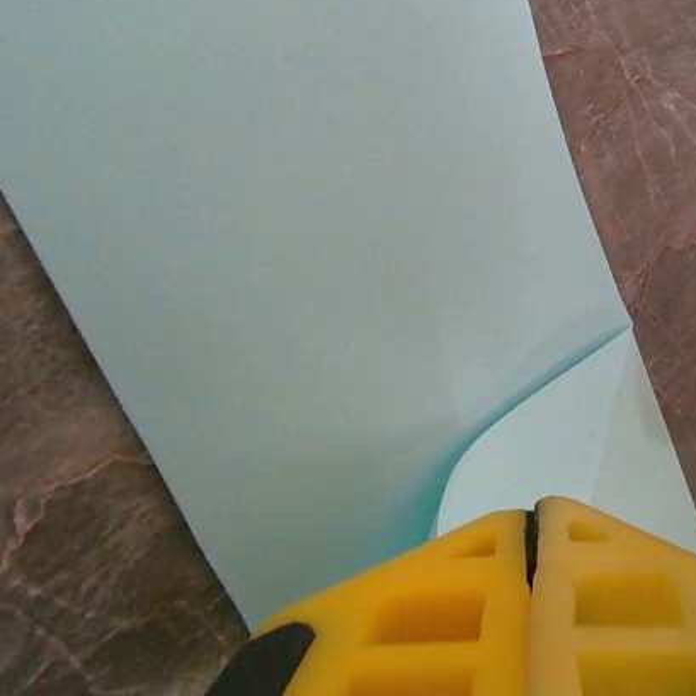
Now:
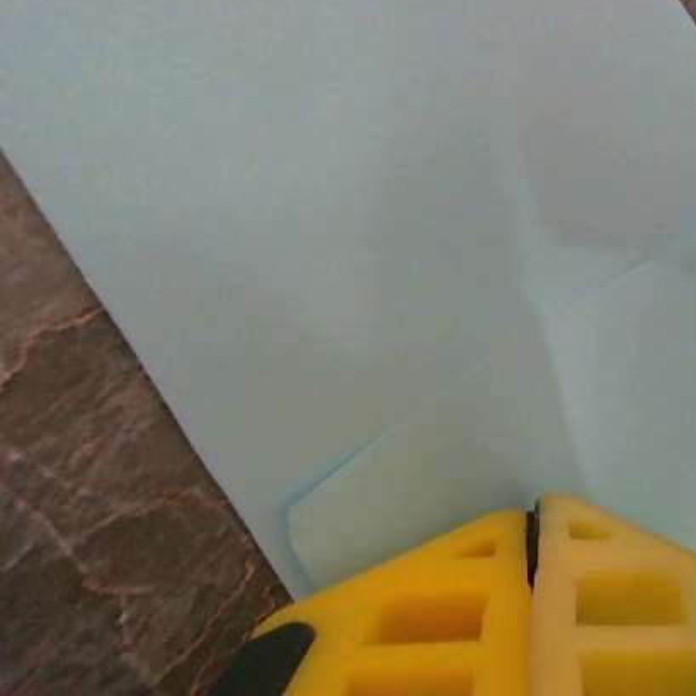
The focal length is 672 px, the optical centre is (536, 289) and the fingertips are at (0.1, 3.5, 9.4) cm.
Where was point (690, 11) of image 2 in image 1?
[576, 167]
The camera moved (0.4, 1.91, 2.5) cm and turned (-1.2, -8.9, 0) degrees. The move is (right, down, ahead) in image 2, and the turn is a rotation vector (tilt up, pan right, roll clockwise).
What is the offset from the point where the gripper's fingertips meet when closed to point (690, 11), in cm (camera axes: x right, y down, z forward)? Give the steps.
Match in image 1: (576, 167)
Lens distortion: small
Corrected for the turn = (576, 167) rotated by (1.2, 8.9, 0) degrees = (683, 150)
Shift in y = 150 - 11 = 139 px
Pixels from centre = 150 - 289 = -139 px
Depth = (focal length × move down - pixels from centre × move ahead) / shift = (672 × 1.91 - (-139) × 2.5) / 139 = (1283.52 - (-347.5)) / 139 = 1631.02 / 139 = 11.7 cm
Right of the camera = (x - centre x) × depth / focal length = (690 - 536) × 11.7 / 672 = 2.7 cm
Down from the camera = (y - centre y) × depth / focal length = (11 - 289) × 11.7 / 672 = -4.8 cm
Offset = (right, down, depth) - fingertips = (2.7, -4.8, 11.7) - (0.1, 3.5, 9.4) = (2.6, -8.3, 2.3) cm
If I closed now, would that point be between the fingertips? no
